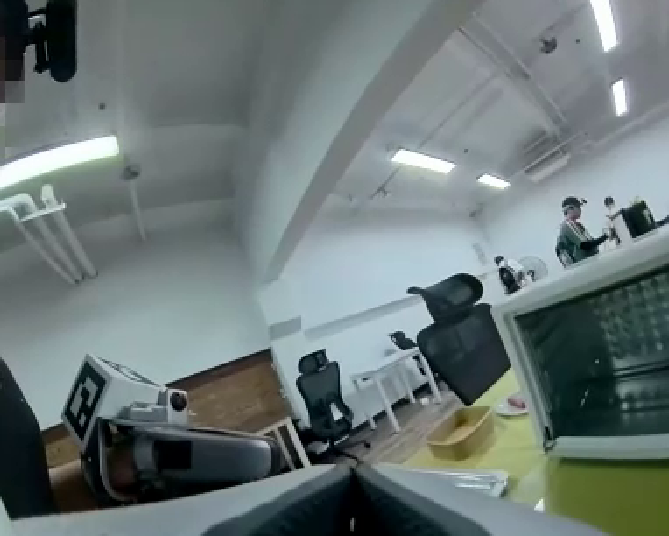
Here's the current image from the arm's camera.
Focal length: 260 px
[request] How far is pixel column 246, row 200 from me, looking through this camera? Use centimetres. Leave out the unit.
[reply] 286.3
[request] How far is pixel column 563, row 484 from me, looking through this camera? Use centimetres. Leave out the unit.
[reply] 20.4
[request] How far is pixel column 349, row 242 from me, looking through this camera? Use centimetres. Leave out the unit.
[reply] 397.0
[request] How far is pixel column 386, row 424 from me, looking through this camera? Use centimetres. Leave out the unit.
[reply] 275.6
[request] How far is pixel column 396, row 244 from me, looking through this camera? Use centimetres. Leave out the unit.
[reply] 438.8
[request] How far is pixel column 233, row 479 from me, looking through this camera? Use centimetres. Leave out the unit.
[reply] 12.3
